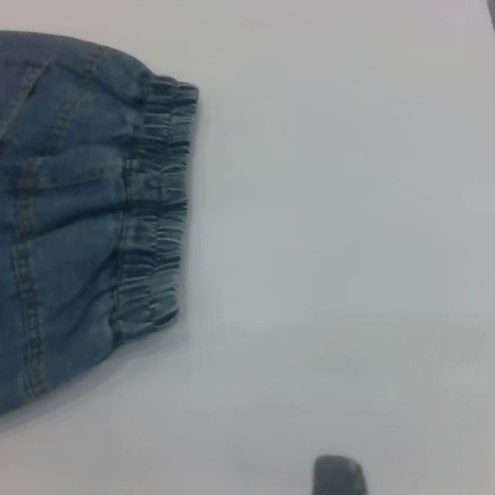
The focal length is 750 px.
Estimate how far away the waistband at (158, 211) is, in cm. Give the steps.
True size ≈ 4.1 cm
Endpoints: (125, 208), (185, 214)
Size in the image = sqrt((185 - 125)^2 + (214 - 208)^2) = 60 px
Distance = focal length * true size / size in the image = 750 * 4.1 / 60 = 51.2 cm
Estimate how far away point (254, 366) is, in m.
0.454
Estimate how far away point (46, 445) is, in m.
0.433
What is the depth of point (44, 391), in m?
0.442
